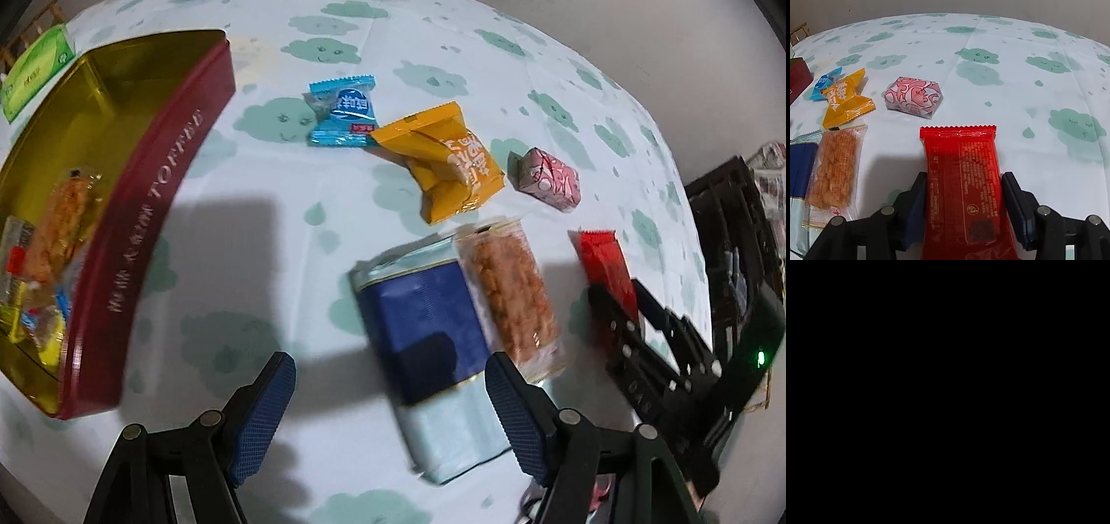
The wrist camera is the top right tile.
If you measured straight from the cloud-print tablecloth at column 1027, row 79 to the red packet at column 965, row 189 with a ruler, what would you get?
My estimate is 16.4 cm.
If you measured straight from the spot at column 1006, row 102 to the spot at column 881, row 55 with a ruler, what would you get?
My estimate is 22.6 cm.
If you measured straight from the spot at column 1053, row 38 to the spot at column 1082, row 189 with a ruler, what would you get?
My estimate is 32.9 cm.
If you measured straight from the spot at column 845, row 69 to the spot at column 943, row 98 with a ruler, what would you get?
My estimate is 20.4 cm.
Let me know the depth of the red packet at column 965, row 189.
It's 10.7 cm away.
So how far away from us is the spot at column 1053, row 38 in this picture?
Estimated at 30.0 cm.
